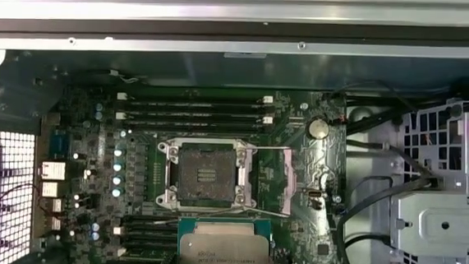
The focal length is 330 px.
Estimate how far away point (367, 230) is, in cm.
34.5
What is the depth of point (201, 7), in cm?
19.4
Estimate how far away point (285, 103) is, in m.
0.340
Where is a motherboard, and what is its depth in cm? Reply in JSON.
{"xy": [152, 156], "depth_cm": 34.2}
